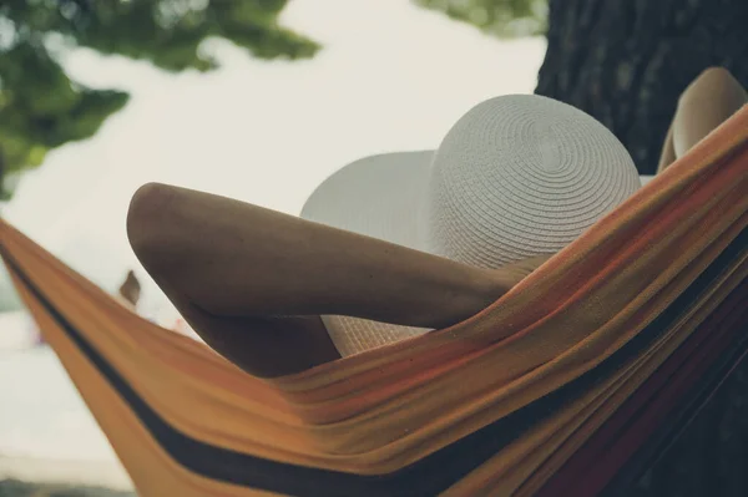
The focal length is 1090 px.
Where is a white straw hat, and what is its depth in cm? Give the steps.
Position in the image: (479, 194)
Edge pixels: (304, 217), (618, 142)
Size in the image = sqrt((618 - 304)^2 + (217 - 142)^2) = 323 px
True size ≈ 27.0 cm
Distance from the camera = focal length * true size / size in the image = 1090 * 27.0 / 323 = 91.1 cm
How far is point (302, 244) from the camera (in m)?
0.729
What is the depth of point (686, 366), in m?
0.953
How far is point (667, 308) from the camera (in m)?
0.888
